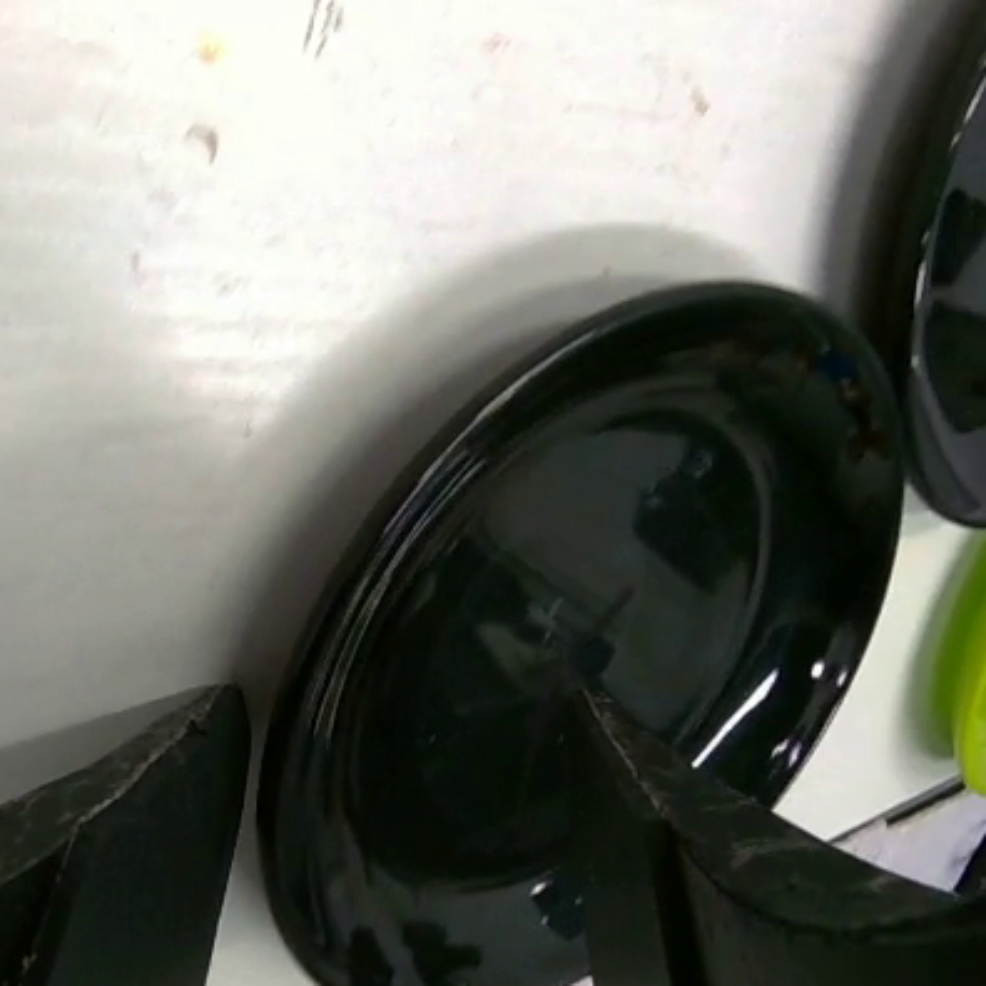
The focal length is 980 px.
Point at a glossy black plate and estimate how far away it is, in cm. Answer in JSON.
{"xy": [661, 516], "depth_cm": 17.9}
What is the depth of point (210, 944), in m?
0.125
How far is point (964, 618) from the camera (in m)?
0.283
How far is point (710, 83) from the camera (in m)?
0.151
